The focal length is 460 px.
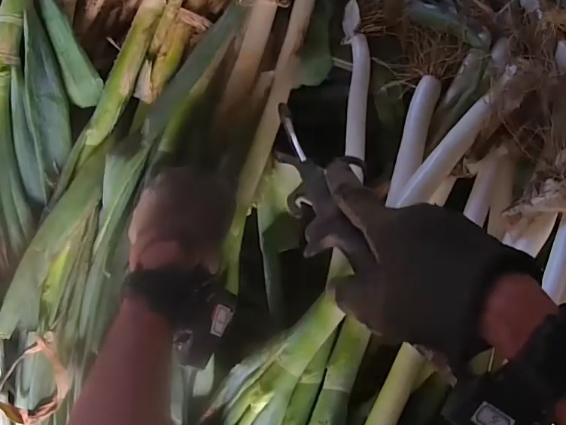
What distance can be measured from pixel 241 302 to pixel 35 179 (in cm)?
24.4

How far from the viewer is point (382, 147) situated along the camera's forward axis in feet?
1.61

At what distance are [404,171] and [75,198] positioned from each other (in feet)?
0.99

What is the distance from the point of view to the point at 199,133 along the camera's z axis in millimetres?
464

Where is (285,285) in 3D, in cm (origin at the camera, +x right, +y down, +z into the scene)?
(0.3, 7.1, 44.6)

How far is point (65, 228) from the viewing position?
403 mm

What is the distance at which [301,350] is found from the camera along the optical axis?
0.36m

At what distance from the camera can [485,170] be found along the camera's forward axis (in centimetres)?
38.8

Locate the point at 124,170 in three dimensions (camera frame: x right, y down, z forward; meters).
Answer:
(-0.141, -0.041, 0.400)

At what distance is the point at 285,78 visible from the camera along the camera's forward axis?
18.35 inches

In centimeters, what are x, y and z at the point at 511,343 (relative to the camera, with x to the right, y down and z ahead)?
(12.1, 6.1, 21.3)

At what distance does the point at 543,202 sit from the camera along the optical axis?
33.4 centimetres

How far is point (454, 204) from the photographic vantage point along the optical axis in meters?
0.41

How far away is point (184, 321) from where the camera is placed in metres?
0.33
